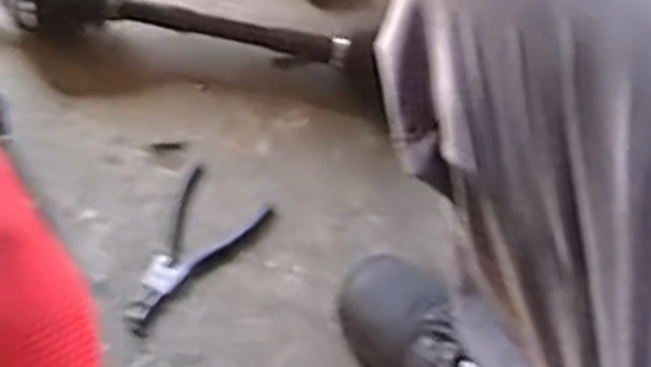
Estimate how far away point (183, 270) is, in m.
0.84
